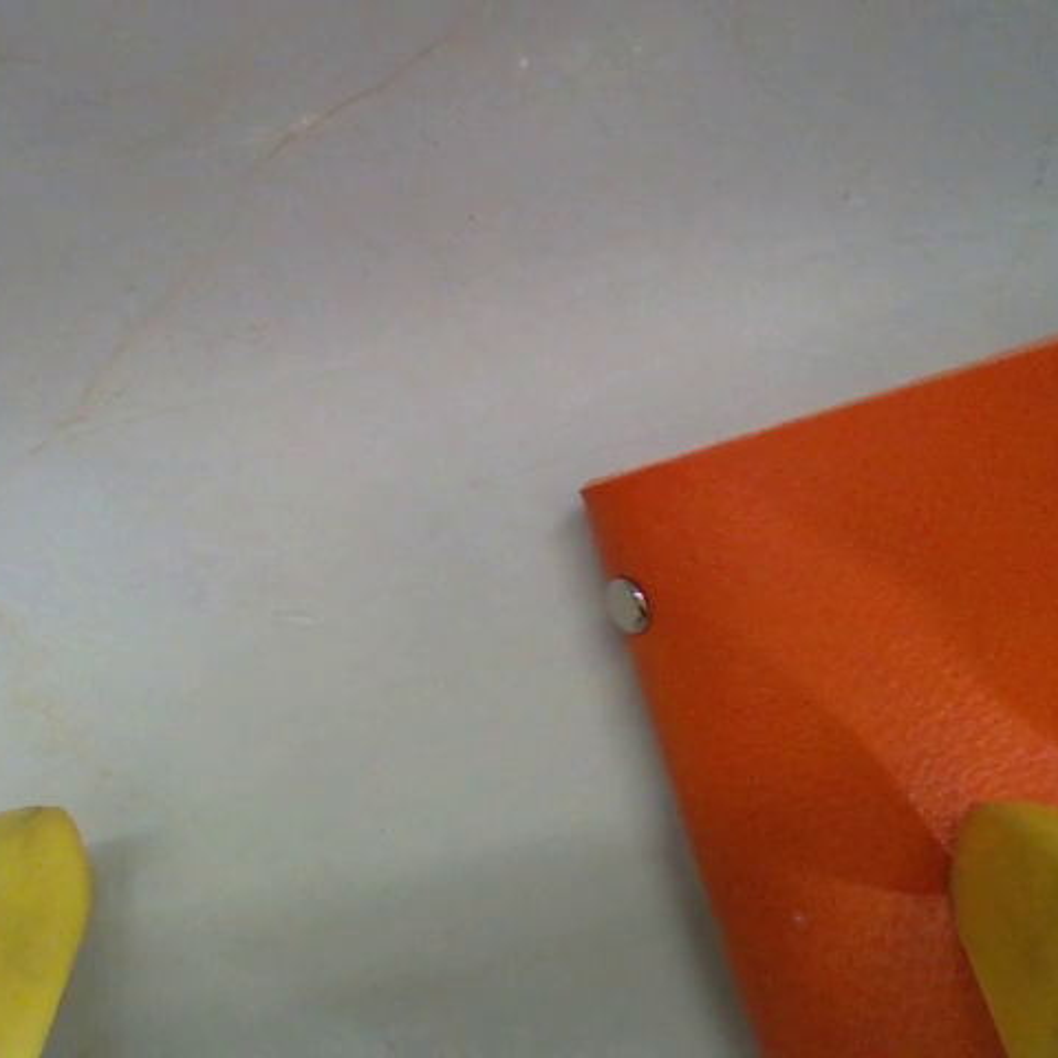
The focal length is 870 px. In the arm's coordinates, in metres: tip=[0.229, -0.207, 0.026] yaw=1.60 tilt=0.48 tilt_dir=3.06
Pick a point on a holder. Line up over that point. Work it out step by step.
Holder: at (942, 706)
Going straight down, the gripper lands at: (510, 816)
Offset right in the image ≈ 0.046 m
Offset up in the image ≈ 0.015 m
Image right, in the arm's axes = (cos(yaw), sin(yaw)) = (cos(1.60), sin(1.60)) = (-0.029, 1.000)
Image up, in the arm's axes = (-sin(yaw), cos(yaw)) = (-1.000, -0.029)
Move = offset right · image right + offset up · image up = 0.046 · (-0.029, 1.000) + 0.015 · (-1.000, -0.029) = (-0.016, 0.046) m
Goal = tip + move = (0.229, -0.207) + (-0.016, 0.046) = (0.213, -0.161) m
Length of the move = √((-0.016)² + 0.046²) = 0.049 m
Lined up before the move (within 0.02 m)? 0.049 ≥ 0.02, so no
